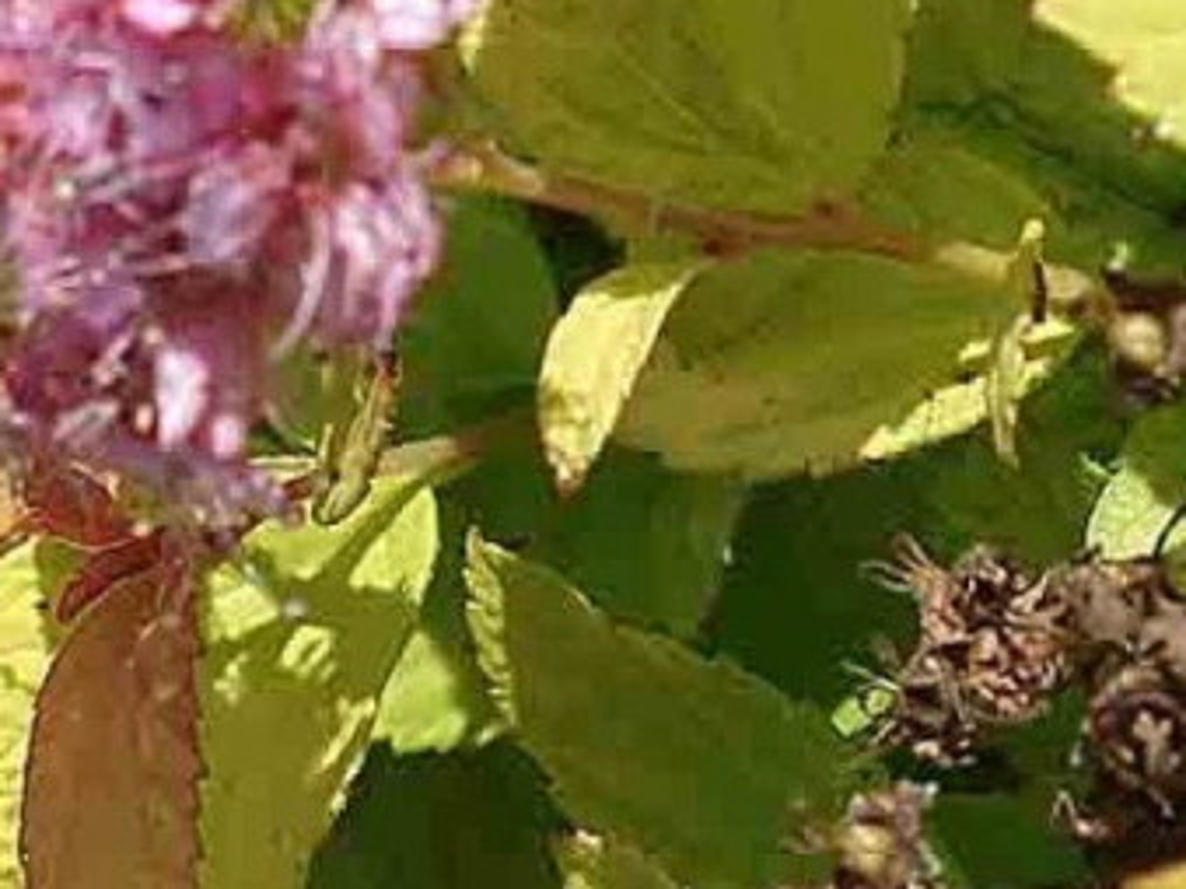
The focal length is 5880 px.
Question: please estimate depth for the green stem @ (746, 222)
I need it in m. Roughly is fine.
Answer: approximately 0.30 m

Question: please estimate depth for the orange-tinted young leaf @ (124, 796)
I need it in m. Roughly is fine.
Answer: approximately 0.29 m

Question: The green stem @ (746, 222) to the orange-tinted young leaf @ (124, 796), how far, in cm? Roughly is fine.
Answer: approximately 4 cm

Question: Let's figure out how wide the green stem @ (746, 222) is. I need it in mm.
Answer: approximately 2 mm

